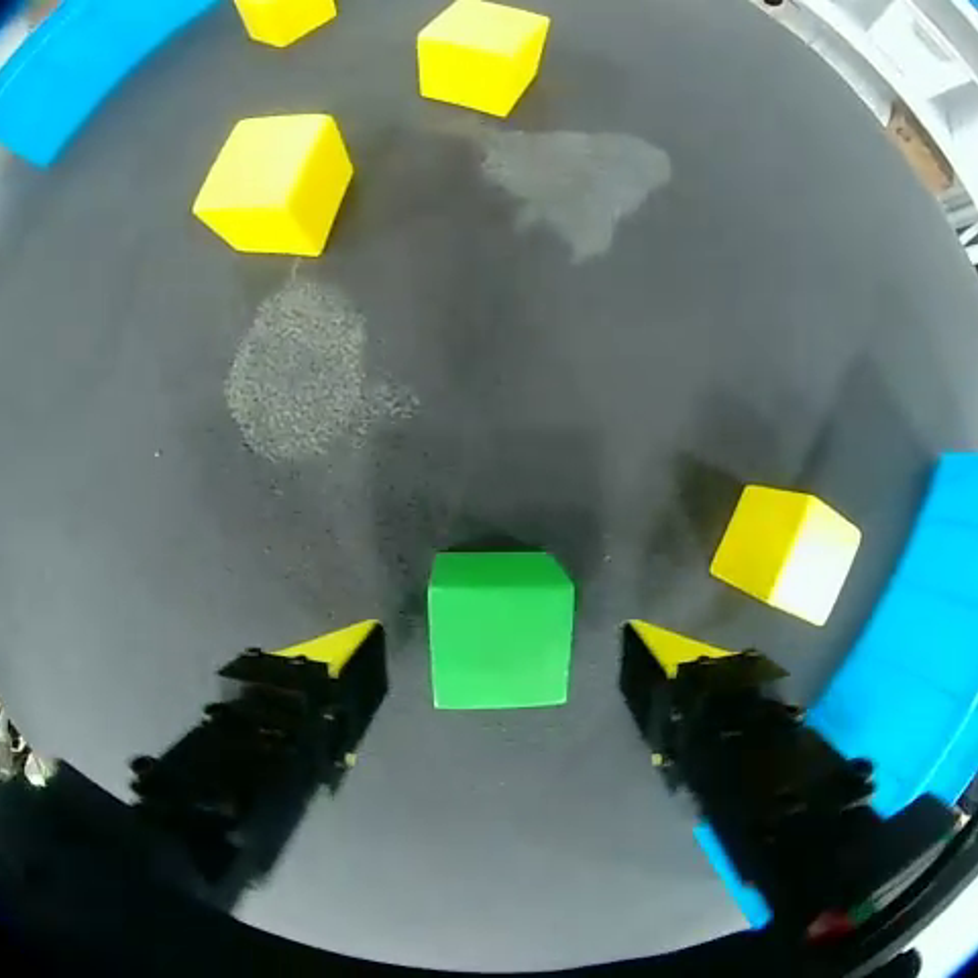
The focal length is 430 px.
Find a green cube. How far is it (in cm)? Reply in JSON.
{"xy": [500, 630], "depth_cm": 8.0}
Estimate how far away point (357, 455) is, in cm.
10.4
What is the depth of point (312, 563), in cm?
10.5
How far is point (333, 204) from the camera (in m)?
0.093
